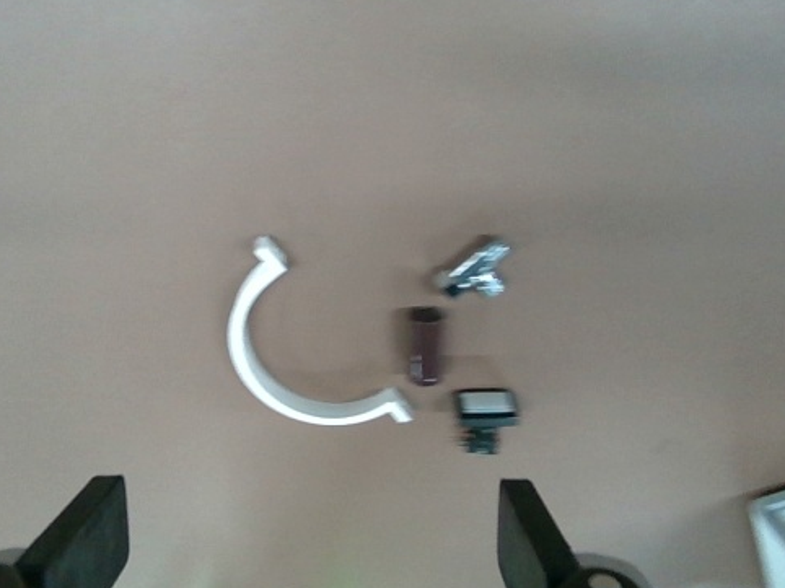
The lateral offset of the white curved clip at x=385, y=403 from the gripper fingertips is 38mm to the right.
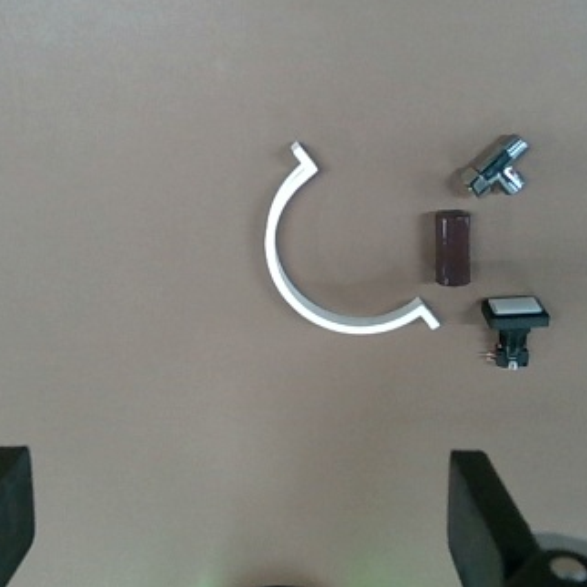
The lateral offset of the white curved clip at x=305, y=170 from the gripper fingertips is 26mm to the right.
